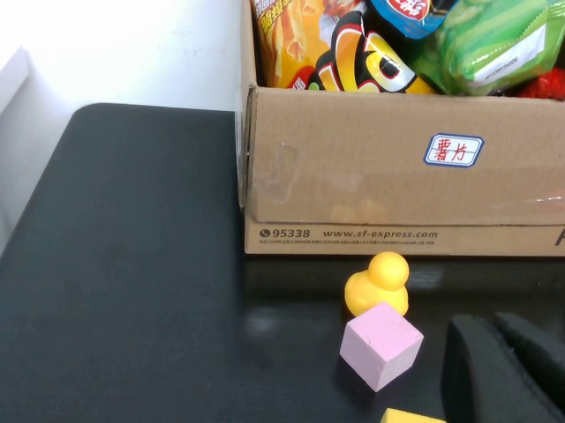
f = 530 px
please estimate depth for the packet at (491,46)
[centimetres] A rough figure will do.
33 cm
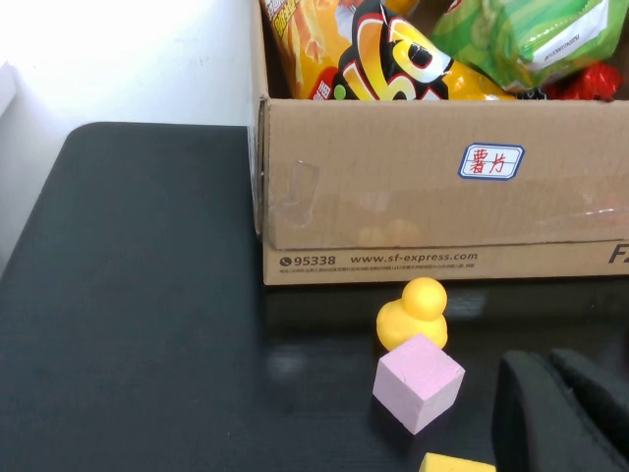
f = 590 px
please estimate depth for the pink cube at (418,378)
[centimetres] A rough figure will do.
34 cm
